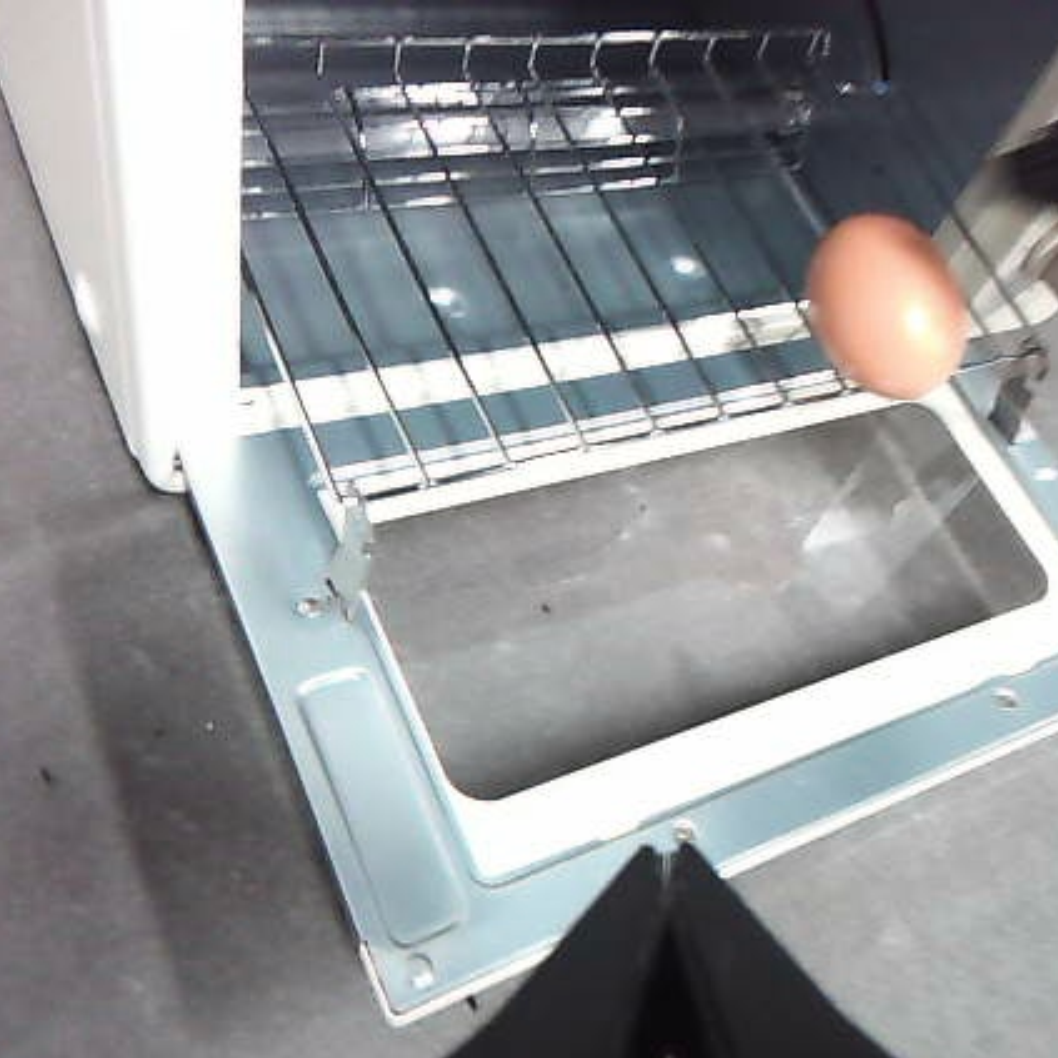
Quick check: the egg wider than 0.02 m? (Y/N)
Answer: Y
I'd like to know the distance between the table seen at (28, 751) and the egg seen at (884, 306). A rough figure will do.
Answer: Roughly 0.26 m
